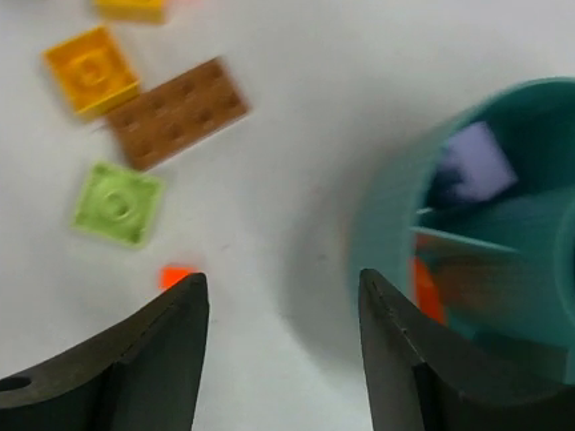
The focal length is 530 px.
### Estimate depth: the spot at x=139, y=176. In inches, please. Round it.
9 in

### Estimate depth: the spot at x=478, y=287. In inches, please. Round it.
8 in

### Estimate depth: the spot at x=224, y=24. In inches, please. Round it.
11 in

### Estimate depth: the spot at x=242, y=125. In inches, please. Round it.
11 in

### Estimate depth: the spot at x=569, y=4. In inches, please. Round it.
13 in

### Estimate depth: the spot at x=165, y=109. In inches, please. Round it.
10 in

